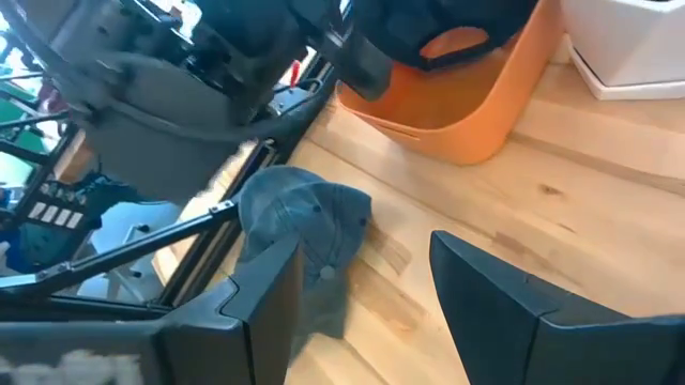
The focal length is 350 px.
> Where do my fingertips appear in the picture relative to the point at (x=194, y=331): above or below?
Above.
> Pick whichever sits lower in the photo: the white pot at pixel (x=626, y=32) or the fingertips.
The fingertips.
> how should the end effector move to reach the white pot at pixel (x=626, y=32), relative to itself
Right: 20.7 cm, up: 7.8 cm, forward: 19.4 cm.
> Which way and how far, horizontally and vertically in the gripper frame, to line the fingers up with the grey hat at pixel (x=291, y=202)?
Left: 7.3 cm, down: 10.8 cm.
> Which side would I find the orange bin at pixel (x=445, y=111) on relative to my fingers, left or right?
Right.
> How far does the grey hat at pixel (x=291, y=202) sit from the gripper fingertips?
33.2 cm.
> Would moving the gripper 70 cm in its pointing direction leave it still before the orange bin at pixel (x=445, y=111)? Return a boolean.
False
